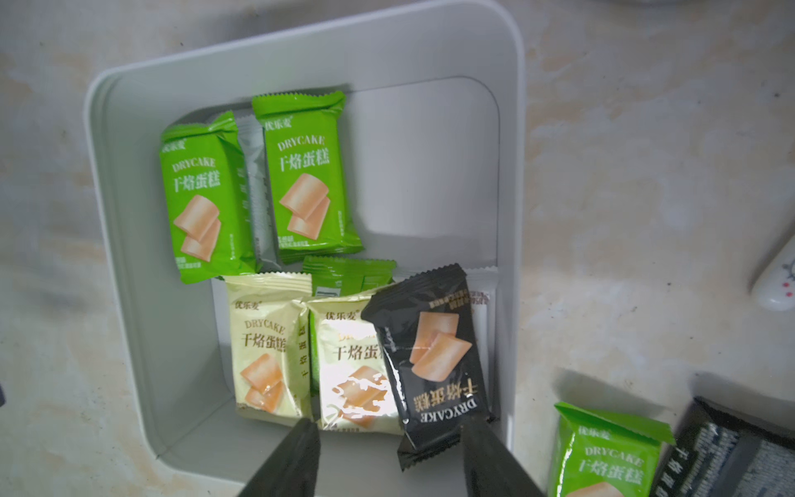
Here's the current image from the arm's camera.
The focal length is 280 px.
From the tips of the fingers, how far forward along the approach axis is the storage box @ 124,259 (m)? About 0.060 m, forward only.
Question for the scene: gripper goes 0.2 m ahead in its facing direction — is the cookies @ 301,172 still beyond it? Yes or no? no
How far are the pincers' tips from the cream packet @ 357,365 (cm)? Close to 4.8 cm.
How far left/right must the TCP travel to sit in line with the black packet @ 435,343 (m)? 0.019 m right, more or less.
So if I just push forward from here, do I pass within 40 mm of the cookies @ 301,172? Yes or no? no
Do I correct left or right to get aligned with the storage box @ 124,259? Confirmed: left.
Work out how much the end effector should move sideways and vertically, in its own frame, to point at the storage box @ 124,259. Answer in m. It's 0.134 m left and 0.026 m up in the gripper's frame.
